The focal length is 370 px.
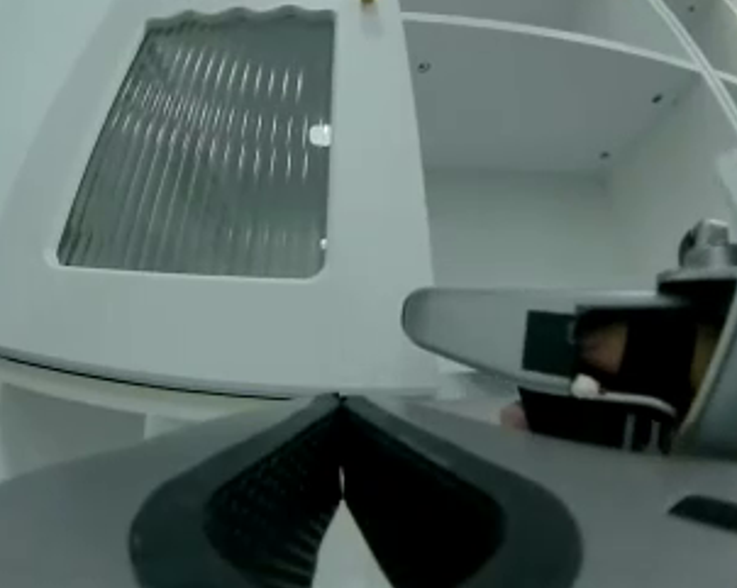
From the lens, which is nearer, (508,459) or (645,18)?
(508,459)

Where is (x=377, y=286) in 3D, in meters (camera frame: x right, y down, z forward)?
(0.005, -0.004, 0.204)

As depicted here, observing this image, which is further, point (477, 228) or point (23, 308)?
point (477, 228)

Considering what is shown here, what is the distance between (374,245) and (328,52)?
17.4 cm

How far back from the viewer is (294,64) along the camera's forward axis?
24.8 centimetres

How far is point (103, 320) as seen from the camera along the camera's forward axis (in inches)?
7.25

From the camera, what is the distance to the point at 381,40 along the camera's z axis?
254mm

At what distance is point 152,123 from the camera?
0.23 m

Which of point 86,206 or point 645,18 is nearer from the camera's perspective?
point 86,206

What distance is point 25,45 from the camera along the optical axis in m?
0.56

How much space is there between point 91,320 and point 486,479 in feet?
0.70

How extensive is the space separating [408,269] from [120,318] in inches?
6.54

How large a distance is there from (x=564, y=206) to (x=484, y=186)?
0.439ft

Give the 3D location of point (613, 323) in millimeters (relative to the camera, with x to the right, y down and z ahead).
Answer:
(81, 13, 114)

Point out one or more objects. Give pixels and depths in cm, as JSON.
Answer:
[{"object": "door", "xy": [211, 142], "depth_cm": 22.6}]

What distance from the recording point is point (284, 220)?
0.21m

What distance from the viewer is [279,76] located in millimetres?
244

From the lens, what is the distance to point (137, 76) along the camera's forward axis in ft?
0.77
